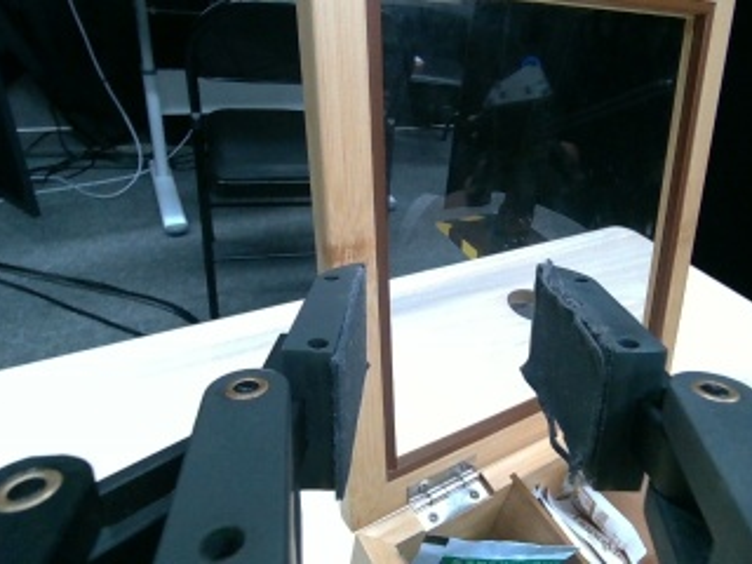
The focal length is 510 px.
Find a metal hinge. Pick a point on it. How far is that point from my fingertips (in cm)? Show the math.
Where the fingertips would meet: at (452, 315), depth ≈ 11.4 cm
Metal hinge: at (454, 489), depth ≈ 23.3 cm
Forward = object depth - fingertip depth = 23.3 - 11.4 = 11.9 cm
Right of the fingertips ≈ 1.1 cm
Down from the fingertips ≈ 8.8 cm
Straight-line distance = sqrt(forward^2 + right^2 + down^2) = sqrt(11.9^2 + 1.1^2 + 8.8^2) = 14.8 cm
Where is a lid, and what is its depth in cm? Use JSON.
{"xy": [447, 410], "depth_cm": 23.1}
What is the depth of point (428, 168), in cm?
18.6
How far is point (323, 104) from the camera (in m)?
0.15
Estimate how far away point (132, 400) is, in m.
0.33
